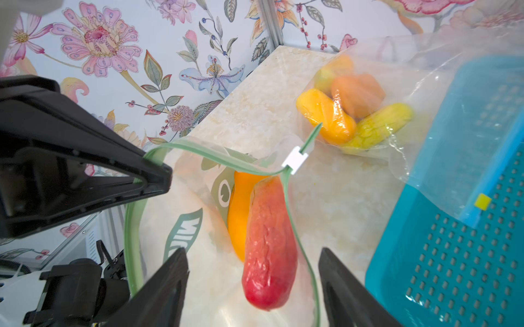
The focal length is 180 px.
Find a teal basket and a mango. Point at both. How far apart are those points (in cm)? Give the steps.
Teal basket: at (444, 276), depth ≈ 22.8 cm
Mango: at (317, 107), depth ≈ 29.4 cm
Difference in the image plane ≈ 25.4 cm
Depth difference = 29.4 − 22.8 = 6.6 cm
Distance = √(difference in the image plane² + depth difference²) = √(25.4² + 6.6²) = 26.2 cm
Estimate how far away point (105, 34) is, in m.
0.418
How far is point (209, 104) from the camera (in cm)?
65.6
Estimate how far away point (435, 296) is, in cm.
22.3
